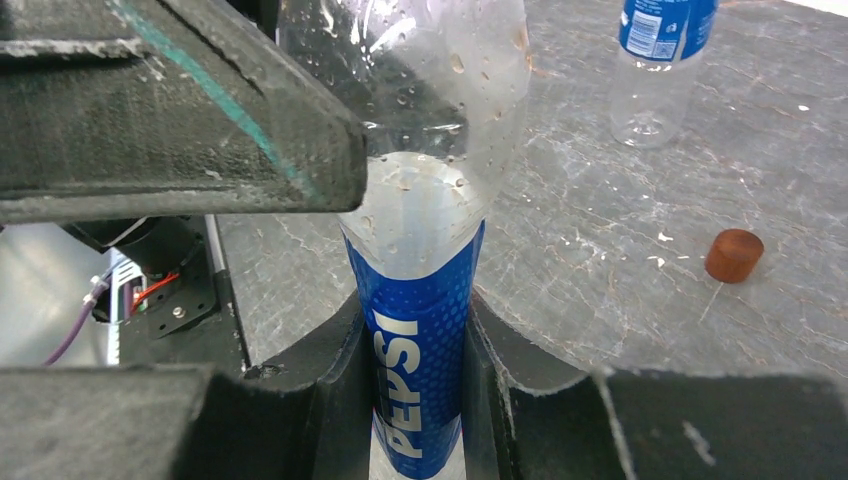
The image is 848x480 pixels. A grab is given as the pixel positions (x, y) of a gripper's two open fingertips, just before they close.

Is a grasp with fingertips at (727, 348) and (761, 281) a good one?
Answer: No

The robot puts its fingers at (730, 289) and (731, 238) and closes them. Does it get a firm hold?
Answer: Yes

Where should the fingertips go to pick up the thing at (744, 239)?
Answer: [[692, 248], [769, 278]]

